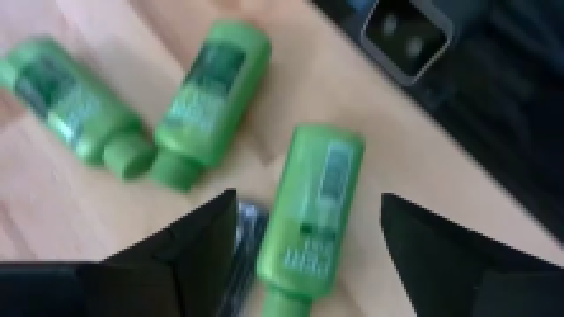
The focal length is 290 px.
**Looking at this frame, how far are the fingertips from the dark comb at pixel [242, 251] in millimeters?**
82 mm

